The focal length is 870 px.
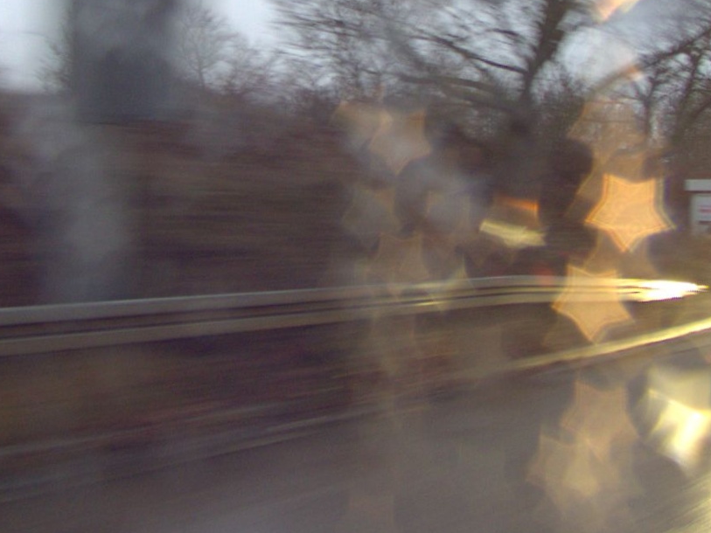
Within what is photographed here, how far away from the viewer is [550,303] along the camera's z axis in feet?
35.5

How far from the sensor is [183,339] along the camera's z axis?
679cm

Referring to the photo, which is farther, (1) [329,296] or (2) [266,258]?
(2) [266,258]

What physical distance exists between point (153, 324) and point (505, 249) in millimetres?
6114

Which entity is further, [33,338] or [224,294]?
[224,294]

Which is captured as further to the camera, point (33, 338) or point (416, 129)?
point (416, 129)

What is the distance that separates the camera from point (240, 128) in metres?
17.1

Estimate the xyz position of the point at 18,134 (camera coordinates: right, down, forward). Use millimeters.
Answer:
(-3884, -1466, 9570)

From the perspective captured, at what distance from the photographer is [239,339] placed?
702cm

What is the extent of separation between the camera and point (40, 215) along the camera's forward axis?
825cm

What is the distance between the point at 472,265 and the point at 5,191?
5373 millimetres

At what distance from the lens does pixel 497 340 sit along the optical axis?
9164 millimetres

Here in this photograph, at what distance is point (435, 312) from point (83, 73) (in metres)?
4.27

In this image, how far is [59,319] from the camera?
576cm

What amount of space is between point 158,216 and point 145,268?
1890 millimetres

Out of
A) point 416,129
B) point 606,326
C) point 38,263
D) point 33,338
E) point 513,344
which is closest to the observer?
point 33,338

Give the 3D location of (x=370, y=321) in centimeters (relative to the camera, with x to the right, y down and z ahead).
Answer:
(11, 45, 744)

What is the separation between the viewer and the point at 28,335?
552 cm

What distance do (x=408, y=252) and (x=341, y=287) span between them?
246cm

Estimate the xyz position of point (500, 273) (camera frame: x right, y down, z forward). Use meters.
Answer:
(1.76, 0.07, 11.08)

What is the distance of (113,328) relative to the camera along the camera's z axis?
5986mm

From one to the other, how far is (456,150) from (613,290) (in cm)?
1009

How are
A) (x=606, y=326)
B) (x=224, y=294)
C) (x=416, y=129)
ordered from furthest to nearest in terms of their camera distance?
1. (x=416, y=129)
2. (x=606, y=326)
3. (x=224, y=294)
